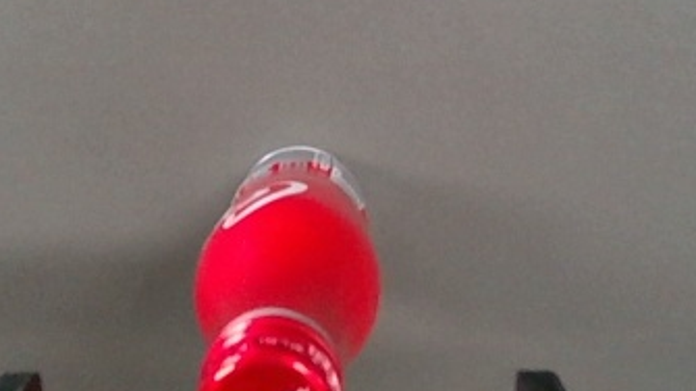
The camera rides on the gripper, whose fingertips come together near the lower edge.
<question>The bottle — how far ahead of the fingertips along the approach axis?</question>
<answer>1.0 inches.</answer>
